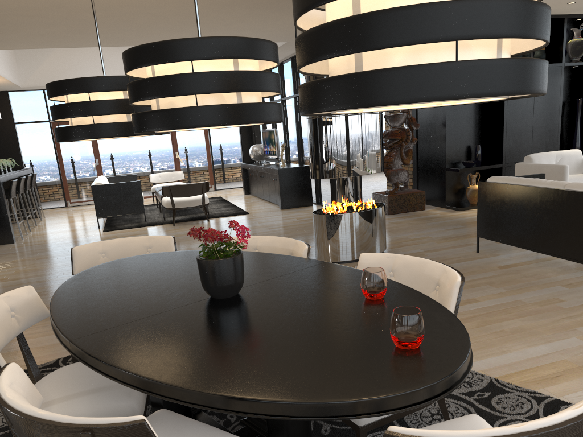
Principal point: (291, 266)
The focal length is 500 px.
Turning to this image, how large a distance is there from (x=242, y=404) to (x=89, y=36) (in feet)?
21.7

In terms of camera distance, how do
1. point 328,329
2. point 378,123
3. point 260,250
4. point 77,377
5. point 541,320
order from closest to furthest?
point 328,329
point 77,377
point 260,250
point 541,320
point 378,123

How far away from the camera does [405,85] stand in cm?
90

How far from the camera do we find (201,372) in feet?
4.49

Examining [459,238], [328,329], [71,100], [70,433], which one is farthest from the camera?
[459,238]

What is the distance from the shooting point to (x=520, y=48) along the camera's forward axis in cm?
118

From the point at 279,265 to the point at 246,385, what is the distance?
3.82 ft

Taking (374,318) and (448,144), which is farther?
(448,144)

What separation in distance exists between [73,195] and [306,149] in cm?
613

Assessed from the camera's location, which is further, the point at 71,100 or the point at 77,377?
the point at 71,100

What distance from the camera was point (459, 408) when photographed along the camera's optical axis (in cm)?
245

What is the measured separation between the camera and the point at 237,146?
1330 cm

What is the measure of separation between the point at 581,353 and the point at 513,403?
0.79 metres

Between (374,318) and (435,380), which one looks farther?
(374,318)

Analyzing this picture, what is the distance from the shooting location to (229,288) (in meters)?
1.94

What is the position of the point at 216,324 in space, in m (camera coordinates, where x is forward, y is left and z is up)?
(1.72, 0.26, -0.20)

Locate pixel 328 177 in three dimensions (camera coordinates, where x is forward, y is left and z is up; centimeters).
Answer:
(501, -37, 89)

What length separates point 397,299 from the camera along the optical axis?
5.95 feet

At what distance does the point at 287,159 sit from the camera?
10886 mm

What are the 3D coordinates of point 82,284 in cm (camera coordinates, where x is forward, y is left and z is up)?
(234, 97, -8)

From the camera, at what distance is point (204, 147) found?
13.0 m

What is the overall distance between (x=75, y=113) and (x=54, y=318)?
93 centimetres

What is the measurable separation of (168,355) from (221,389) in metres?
0.30
